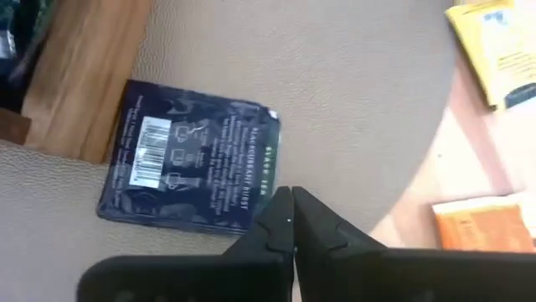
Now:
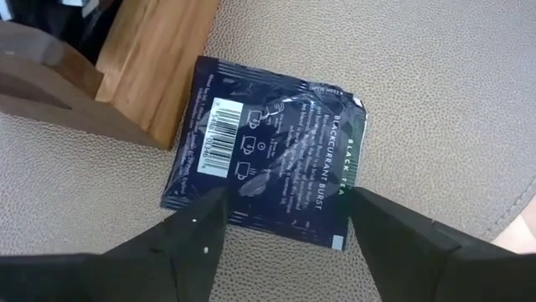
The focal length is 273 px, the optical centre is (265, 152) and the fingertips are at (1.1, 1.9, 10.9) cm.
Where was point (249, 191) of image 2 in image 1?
[180, 199]
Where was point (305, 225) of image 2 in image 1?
[234, 224]
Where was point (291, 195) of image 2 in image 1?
[219, 198]
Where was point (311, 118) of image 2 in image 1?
[233, 131]
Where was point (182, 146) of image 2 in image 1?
[114, 161]
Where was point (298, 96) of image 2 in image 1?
[220, 112]
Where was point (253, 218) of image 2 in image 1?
[186, 222]
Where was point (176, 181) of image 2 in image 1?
[110, 195]
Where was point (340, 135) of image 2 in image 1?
[259, 144]
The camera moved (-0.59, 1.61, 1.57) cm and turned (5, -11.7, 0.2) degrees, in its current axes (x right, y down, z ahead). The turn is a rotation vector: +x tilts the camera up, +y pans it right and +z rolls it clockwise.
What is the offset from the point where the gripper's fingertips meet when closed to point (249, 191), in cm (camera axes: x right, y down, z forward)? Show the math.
Match in image 1: (180, 199)
Lens distortion: small
Corrected for the turn = (180, 199) rotated by (-5, 11.7, -0.2) degrees = (237, 222)
Shift in y = 222 − 191 = 31 px
Pixels from centre = 222 − 152 = 70 px
Depth = (focal length × move down − pixels from centre × move ahead) / shift = (273 × 1.61 − 70 × 1.57) / 31 = (439.53 − 109.9) / 31 = 329.63 / 31 = 10.6 cm
Right of the camera = (x − centre x) × depth / focal length = (249 − 265) × 10.6 / 273 = -0.6 cm
Down from the camera = (y − centre y) × depth / focal length = (191 − 152) × 10.6 / 273 = 1.5 cm
From the fingertips = (right, down, depth) − fingertips = (-0.6, 1.5, 10.6) − (1.1, 1.9, 10.9) = (-1.7, -0.4, -0.3) cm
Is that point where the fingertips would close? yes
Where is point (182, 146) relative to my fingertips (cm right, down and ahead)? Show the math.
Match in image 1: (114, 161)
Lens distortion: small
Corrected for the turn = (114, 161) rotated by (-5, 11.7, -0.2) degrees = (180, 184)
Shift in y = 184 − 146 = 38 px
Pixels from centre = 184 − 152 = 32 px
Depth = (focal length × move down − pixels from centre × move ahead) / shift = (273 × 1.61 − 32 × 1.57) / 38 = (439.53 − 50.24) / 38 = 389.29 / 38 = 10.2 cm
Right of the camera = (x − centre x) × depth / focal length = (182 − 265) × 10.2 / 273 = -3.1 cm
Down from the camera = (y − centre y) × depth / focal length = (146 − 152) × 10.2 / 273 = -0.2 cm
From the fingertips = (right, down, depth) − fingertips = (-3.1, -0.2, 10.2) − (1.1, 1.9, 10.9) = (-4.2, -2.1, -0.7) cm
Is that point where the fingertips would close? no
